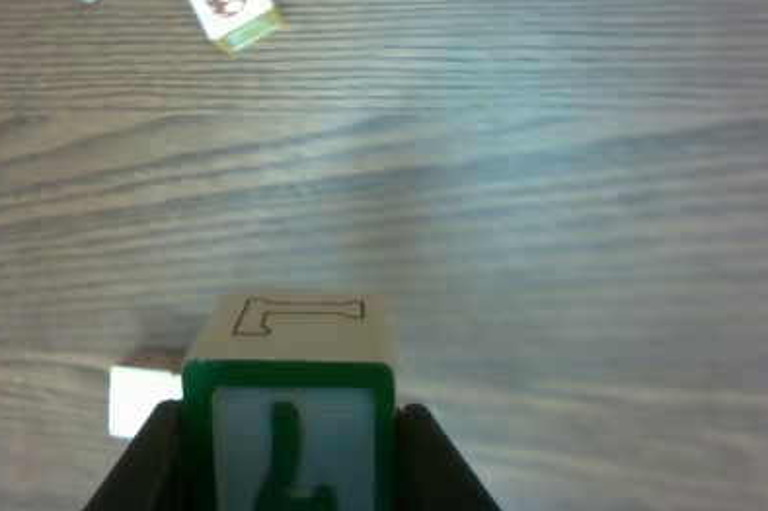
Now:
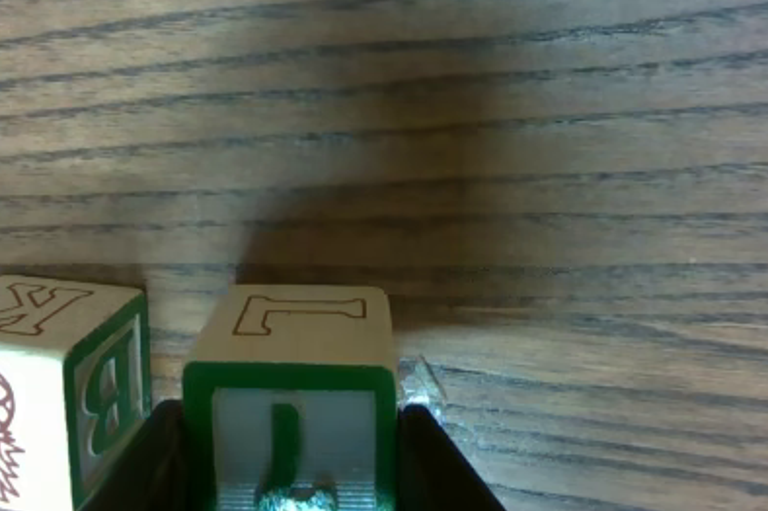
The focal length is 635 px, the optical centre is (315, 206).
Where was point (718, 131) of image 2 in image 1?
[534, 310]
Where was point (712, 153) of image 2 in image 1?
[532, 317]
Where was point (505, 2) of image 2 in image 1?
[459, 264]
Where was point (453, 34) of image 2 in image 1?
[441, 274]
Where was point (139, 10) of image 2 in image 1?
[325, 260]
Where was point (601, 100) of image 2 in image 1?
[493, 298]
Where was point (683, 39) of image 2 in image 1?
[519, 278]
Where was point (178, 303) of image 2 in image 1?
hidden
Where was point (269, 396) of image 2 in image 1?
moved
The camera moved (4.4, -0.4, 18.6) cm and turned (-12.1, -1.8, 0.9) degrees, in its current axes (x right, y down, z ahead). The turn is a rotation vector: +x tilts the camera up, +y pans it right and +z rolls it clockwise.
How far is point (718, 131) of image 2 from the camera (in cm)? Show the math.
Match in image 1: (534, 310)
Lens distortion: small
With the camera's turn undone = (534, 310) rotated by (12.1, 1.8, -0.9) degrees = (555, 172)
Disparity in x = 555 - 718 = -163 px
Pixels from centre = 555 - 315 = 240 px
Depth = (focal length * move right - pixels from centre * move ahead) / disparity = (635 * 4.4 - 240 * 18.6) / (-163) = (2794 - 4464) / (-163) = -1670 / (-163) = 10.2 cm
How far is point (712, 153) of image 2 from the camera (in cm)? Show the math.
Match in image 1: (532, 317)
Lens distortion: small
With the camera's turn undone = (532, 317) rotated by (12.1, 1.8, -0.9) degrees = (552, 179)
Disparity in x = 552 - 712 = -160 px
Pixels from centre = 552 - 315 = 237 px
Depth = (focal length * move right - pixels from centre * move ahead) / disparity = (635 * 4.4 - 237 * 18.6) / (-160) = (2794 - 4408.2) / (-160) = -1614.2 / (-160) = 10.1 cm
